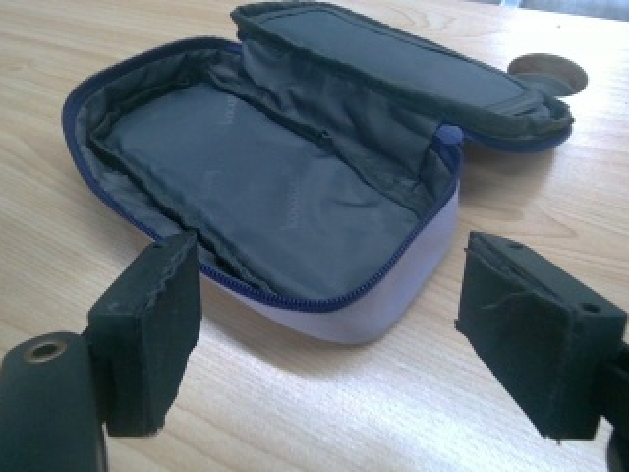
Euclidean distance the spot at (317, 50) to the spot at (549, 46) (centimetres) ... 18.0
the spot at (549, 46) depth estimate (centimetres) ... 31.4
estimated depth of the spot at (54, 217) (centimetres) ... 23.9
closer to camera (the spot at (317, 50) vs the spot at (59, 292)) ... spot at (59, 292)
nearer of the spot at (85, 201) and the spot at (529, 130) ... spot at (529, 130)
